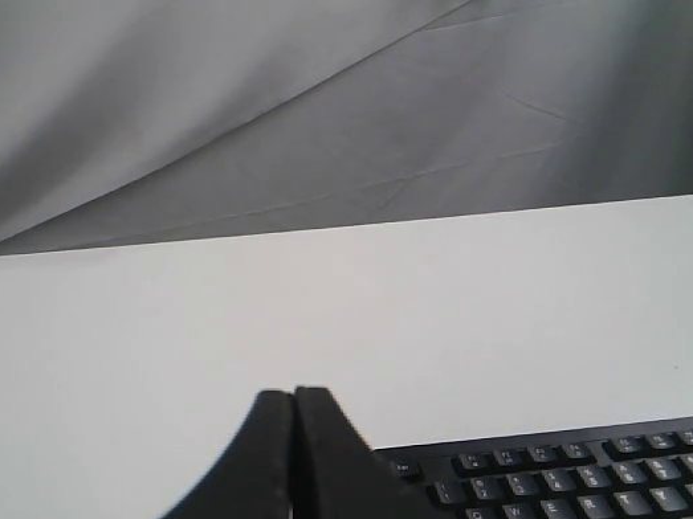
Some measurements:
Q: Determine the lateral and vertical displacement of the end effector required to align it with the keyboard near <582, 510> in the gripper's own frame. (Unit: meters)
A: The gripper should go 0.141 m right and 0.141 m down.
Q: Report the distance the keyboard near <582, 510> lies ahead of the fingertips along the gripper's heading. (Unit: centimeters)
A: That'd be 16.1 cm.
